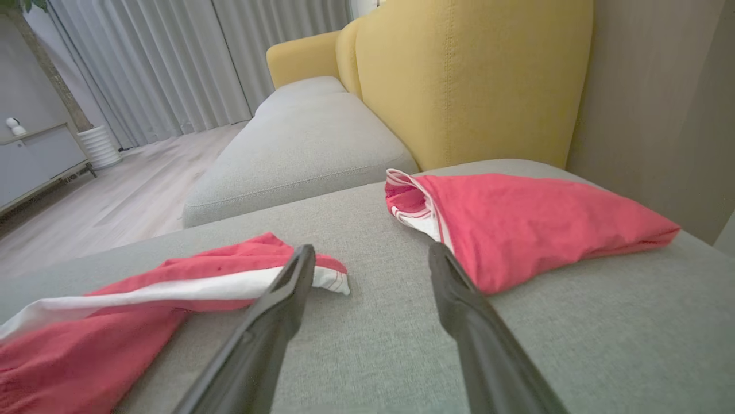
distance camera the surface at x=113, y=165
283.5 centimeters
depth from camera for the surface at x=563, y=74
51.1 centimeters
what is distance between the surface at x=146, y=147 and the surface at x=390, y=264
420.9 centimeters
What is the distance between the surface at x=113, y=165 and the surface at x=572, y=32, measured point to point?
380.7 centimeters
